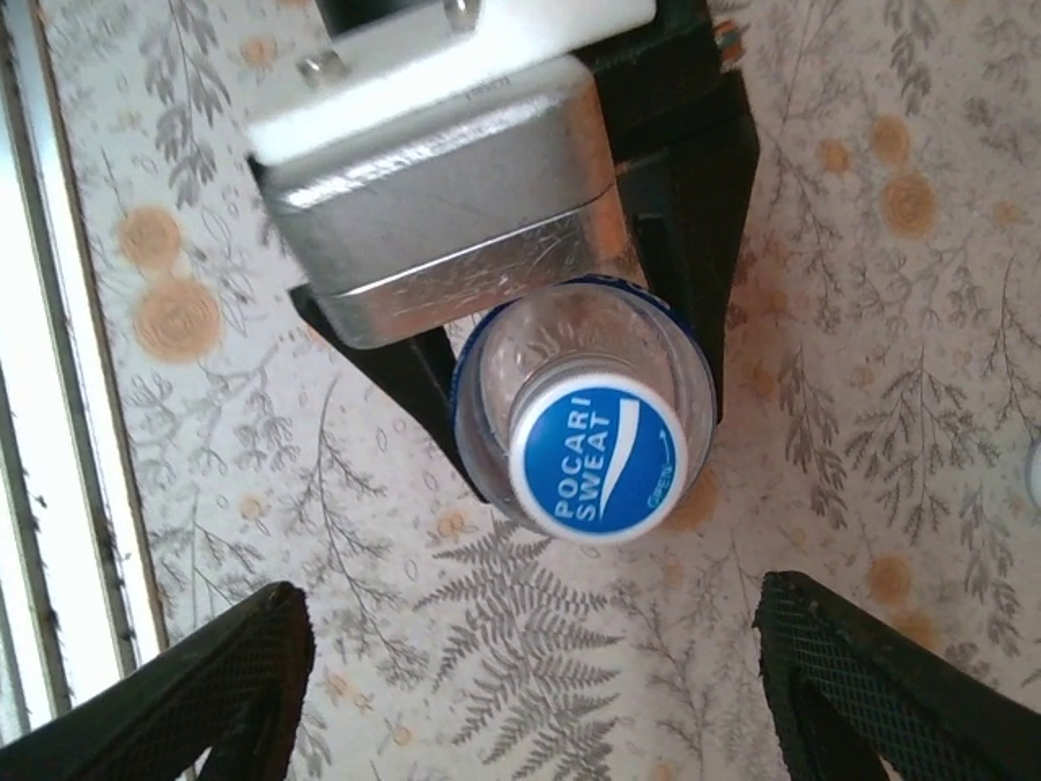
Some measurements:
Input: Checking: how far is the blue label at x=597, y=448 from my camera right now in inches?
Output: 3.9
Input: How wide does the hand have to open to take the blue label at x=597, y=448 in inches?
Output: 0.9
